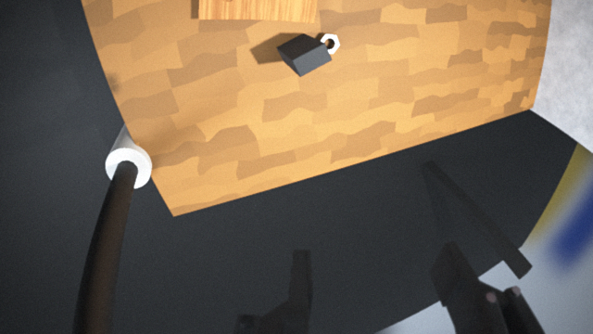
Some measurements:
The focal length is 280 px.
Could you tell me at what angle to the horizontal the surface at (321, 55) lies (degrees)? 0 deg.
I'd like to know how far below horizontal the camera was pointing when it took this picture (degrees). 51 deg.
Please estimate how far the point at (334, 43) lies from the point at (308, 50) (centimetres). 11 cm.
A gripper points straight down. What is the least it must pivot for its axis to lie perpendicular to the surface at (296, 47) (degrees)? 90 deg.
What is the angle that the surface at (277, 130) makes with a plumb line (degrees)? 90 deg.
